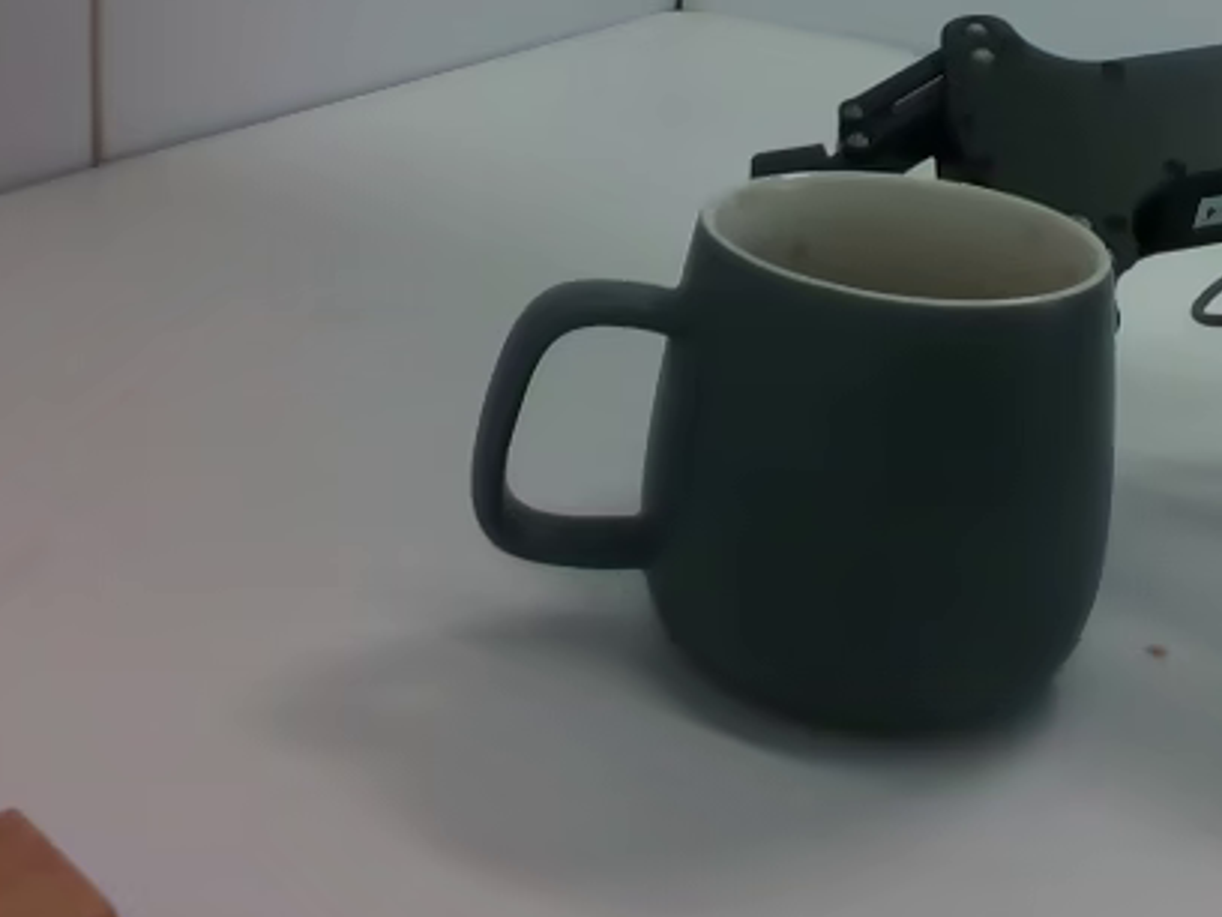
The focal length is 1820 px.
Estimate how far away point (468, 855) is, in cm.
29.8
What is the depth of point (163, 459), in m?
0.42
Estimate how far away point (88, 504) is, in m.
0.40
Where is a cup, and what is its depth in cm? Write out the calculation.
Pixel: (867, 534)
Edge pixels: (485, 413), (1110, 476)
Size in pixels = √((1110 - 485)² + (476 - 413)²) = 628 px
Physical size ≈ 11.7 cm
Depth = focal length · physical size / size in pixels = 1820 · 11.7 / 628 = 33.9 cm
